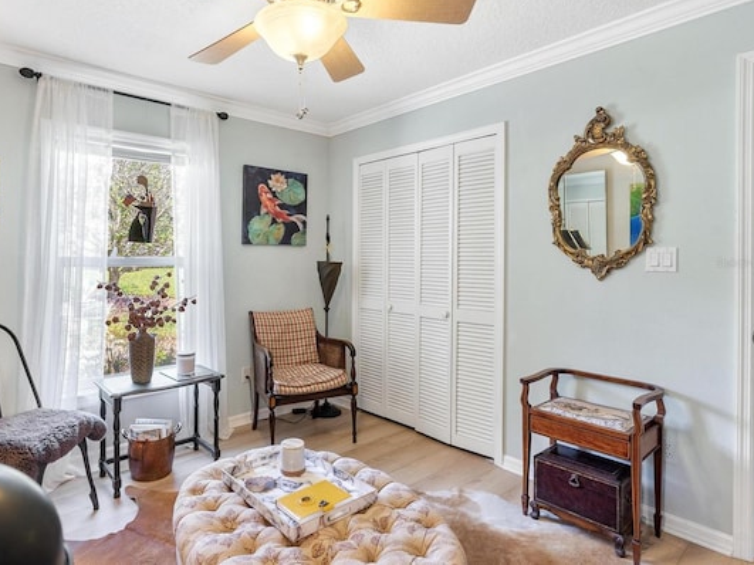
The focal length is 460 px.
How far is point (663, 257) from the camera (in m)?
2.205
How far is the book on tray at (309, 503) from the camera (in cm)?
163.0
